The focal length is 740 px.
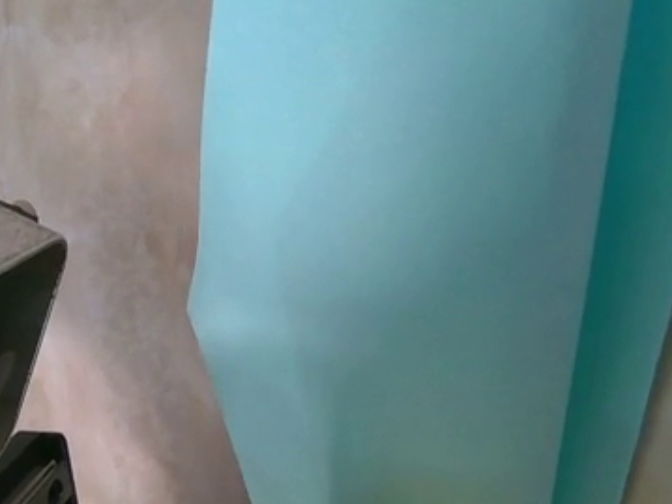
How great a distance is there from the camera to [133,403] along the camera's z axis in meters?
0.196

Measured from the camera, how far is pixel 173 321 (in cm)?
17.1

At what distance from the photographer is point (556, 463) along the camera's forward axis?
0.294 feet

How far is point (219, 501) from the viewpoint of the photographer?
0.165 metres

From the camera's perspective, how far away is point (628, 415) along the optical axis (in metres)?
0.083

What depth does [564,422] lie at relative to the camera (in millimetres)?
88

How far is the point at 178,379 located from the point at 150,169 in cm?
4.9

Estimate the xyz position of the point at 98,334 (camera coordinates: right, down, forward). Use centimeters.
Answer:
(-6.8, 2.4, 21.0)

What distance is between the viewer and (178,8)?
0.149 metres

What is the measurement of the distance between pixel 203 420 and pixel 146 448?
0.037 meters

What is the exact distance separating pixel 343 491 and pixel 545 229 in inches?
1.76

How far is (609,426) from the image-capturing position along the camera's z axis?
8.5cm

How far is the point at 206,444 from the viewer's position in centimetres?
16.6

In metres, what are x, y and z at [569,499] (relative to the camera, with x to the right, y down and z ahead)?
(0.029, 0.031, 0.090)

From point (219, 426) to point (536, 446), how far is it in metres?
0.087

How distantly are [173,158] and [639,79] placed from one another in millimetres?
106

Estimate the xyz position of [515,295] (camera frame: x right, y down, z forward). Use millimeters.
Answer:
(21, 5, 87)
